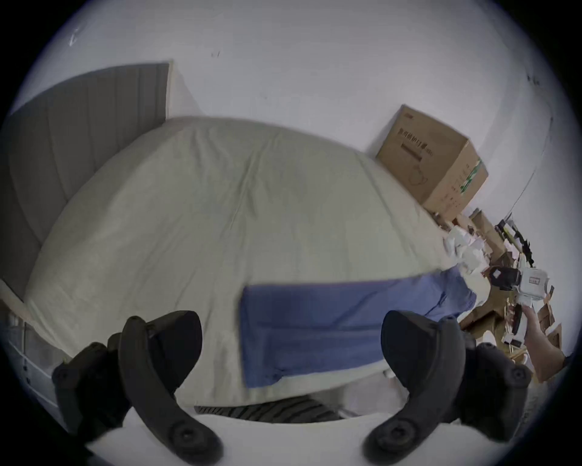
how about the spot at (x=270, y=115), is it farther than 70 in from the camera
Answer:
no
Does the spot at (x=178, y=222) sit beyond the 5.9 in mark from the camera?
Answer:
yes
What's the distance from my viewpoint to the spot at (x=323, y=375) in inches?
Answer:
~7.2 in
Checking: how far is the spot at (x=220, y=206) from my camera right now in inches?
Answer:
~13.6 in
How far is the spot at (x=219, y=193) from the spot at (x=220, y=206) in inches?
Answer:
~1.8 in
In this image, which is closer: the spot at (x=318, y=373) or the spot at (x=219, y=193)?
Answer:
the spot at (x=318, y=373)
